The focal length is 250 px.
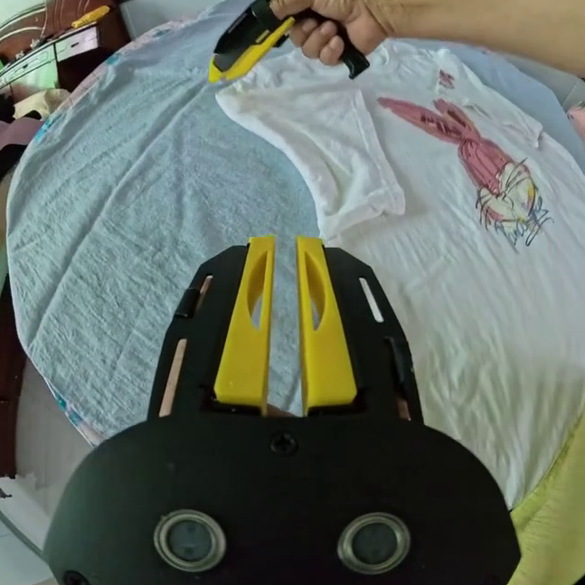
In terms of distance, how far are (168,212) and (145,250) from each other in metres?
0.059

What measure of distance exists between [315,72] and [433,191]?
0.337m

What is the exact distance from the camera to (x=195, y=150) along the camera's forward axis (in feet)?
1.056

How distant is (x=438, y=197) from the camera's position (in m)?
0.302

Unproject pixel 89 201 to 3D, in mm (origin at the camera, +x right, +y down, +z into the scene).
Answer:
(-311, -125, 294)

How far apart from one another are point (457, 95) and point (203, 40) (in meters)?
0.679

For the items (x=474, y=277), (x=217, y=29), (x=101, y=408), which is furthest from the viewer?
(x=217, y=29)

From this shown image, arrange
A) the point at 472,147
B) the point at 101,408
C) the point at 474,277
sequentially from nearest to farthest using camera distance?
the point at 101,408
the point at 474,277
the point at 472,147

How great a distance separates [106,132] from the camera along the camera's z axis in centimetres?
33.8

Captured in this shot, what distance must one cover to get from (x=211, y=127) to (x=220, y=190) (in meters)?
0.137

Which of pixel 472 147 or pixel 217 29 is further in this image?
pixel 217 29

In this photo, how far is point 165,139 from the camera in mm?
328

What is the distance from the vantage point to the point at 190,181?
307mm

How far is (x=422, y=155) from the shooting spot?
321 mm

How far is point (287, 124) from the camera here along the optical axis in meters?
0.329

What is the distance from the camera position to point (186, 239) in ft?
0.932

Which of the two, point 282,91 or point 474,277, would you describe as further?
point 282,91

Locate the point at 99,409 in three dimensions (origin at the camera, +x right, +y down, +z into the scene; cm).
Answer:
(-21.3, 14.2, 22.5)

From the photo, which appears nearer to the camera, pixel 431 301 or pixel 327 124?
pixel 431 301

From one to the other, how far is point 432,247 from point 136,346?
1.191ft

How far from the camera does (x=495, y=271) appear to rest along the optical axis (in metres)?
0.274

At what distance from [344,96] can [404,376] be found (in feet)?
1.523

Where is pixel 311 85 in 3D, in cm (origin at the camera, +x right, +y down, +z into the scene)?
(3.8, -36.9, 35.8)
